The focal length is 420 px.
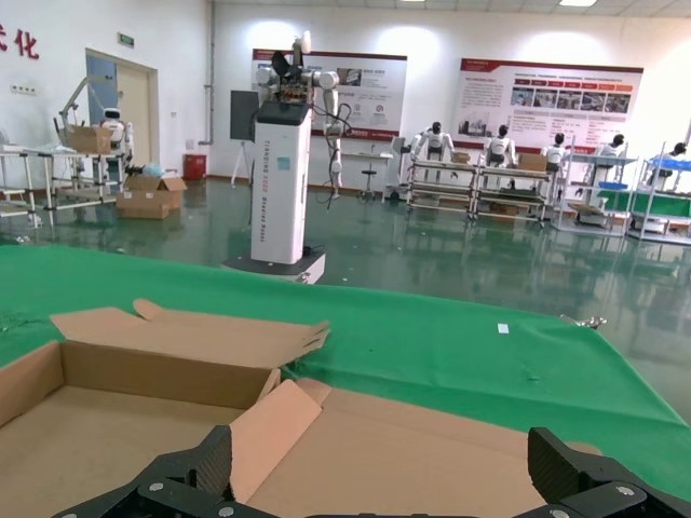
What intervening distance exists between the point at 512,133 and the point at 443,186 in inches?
53.24

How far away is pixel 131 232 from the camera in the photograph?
4.19 metres

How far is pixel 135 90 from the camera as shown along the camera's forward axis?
19.592 ft

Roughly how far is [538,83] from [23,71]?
21.169 ft

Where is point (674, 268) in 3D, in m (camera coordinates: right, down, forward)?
(3.332, 0.067, 4.269)

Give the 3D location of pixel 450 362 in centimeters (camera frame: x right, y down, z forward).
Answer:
(14.2, 13.9, 58.4)

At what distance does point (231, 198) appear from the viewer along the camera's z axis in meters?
6.15

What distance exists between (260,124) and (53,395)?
7.195 feet

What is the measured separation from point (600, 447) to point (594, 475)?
0.39 meters

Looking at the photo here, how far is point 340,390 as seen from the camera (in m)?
0.49

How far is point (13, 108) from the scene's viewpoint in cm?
452.1

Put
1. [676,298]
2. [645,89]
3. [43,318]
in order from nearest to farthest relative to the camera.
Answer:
[43,318]
[676,298]
[645,89]

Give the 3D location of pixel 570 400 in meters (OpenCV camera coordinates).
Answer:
(0.271, 0.170, 0.510)

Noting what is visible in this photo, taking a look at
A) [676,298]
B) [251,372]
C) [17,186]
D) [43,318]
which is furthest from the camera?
[17,186]

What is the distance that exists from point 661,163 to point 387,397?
19.502 ft

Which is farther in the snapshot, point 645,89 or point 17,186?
point 645,89

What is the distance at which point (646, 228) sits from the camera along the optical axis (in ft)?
17.34

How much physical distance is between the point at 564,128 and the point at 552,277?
11.243 ft

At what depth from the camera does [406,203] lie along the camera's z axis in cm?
646.1

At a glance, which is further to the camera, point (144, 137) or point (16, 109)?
point (144, 137)

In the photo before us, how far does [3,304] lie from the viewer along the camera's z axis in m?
0.65

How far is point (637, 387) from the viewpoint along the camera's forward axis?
0.55 m

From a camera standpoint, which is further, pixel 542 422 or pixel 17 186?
pixel 17 186
